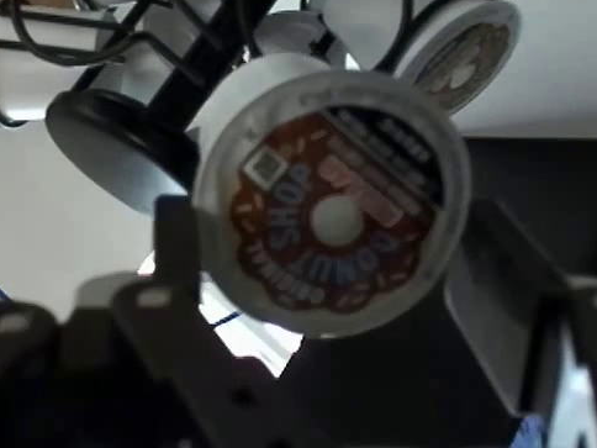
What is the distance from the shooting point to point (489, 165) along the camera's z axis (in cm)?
79.3

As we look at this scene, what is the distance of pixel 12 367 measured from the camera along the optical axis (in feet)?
0.345

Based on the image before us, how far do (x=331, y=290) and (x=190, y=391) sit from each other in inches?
2.83

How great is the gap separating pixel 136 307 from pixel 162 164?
5.86 inches

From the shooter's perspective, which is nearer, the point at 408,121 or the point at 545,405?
the point at 545,405

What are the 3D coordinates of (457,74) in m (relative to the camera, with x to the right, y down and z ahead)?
(0.048, -0.046, 0.288)

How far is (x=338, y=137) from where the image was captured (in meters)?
0.157

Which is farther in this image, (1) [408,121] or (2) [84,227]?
(2) [84,227]

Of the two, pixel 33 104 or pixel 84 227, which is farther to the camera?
pixel 84 227

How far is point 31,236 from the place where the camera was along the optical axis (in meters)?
1.054

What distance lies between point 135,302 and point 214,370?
0.025m

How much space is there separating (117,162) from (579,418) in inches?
7.78

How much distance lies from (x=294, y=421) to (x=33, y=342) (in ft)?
0.117

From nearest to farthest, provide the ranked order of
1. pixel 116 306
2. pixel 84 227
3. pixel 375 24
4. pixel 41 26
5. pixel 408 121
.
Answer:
pixel 116 306 → pixel 408 121 → pixel 375 24 → pixel 41 26 → pixel 84 227

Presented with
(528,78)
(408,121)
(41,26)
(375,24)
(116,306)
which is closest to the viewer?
(116,306)

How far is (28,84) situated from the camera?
30.6cm

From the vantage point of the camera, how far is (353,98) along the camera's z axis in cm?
15.5

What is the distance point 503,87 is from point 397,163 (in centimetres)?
61.3

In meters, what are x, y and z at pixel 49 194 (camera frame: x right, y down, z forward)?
(-0.302, -0.035, 1.075)

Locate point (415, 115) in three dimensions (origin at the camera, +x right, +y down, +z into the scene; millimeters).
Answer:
(20, -19, 158)

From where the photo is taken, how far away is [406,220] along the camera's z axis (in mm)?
165

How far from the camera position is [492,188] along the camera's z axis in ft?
2.564

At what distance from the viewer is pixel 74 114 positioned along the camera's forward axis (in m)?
0.270
